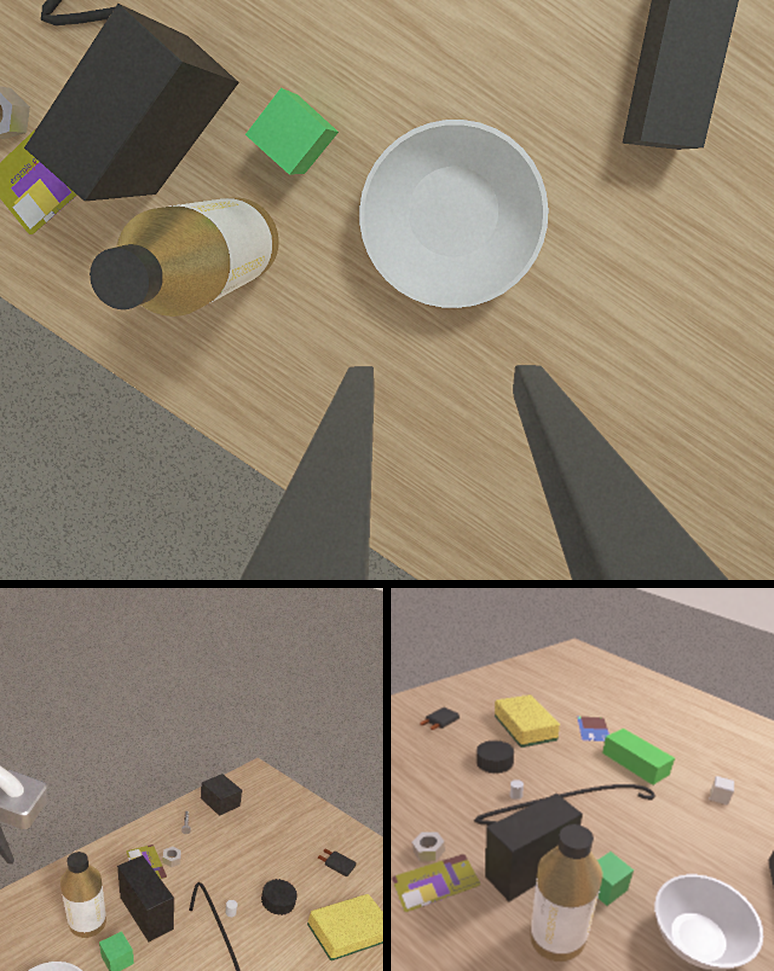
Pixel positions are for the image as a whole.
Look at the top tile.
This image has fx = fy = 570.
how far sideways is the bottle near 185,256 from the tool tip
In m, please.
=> About 0.114 m left, I think.
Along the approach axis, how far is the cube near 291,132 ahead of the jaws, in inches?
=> Looks like 10.8 in.
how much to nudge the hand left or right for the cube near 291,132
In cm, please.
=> I'd say 7.0 cm left.
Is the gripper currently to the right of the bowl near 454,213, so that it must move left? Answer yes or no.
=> No
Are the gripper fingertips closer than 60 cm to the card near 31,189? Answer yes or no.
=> Yes
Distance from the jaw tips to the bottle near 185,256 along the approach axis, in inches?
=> 7.3 in in the pointing direction.
